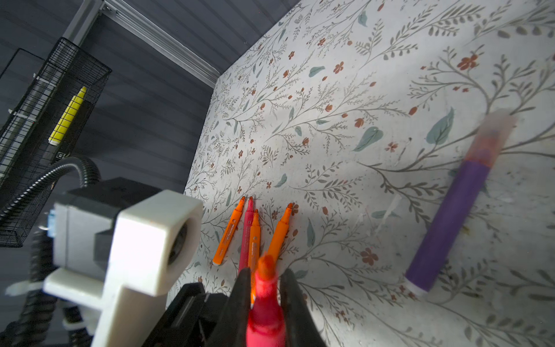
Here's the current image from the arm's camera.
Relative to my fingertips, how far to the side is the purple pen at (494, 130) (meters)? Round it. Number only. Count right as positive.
0.16
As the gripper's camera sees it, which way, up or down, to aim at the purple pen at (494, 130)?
up
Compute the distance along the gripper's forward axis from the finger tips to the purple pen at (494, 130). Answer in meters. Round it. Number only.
0.07
